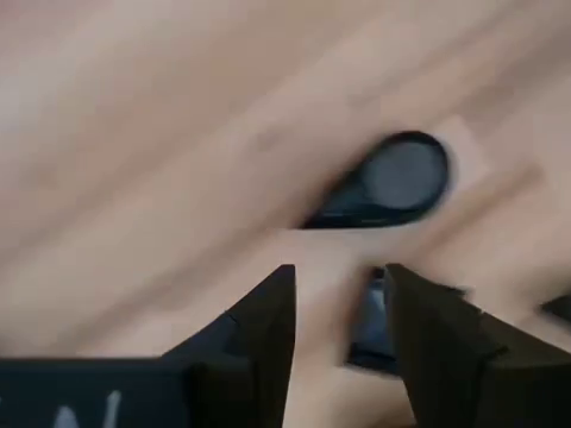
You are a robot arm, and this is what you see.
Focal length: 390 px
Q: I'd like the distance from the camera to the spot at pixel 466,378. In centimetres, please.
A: 6.1
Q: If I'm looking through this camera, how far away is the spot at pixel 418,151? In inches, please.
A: 8.5
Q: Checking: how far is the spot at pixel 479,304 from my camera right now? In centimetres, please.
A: 23.3
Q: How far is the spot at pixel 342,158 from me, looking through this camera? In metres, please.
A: 0.220
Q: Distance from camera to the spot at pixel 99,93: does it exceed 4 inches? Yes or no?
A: Yes.
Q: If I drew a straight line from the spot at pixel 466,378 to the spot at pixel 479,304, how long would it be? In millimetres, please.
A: 197
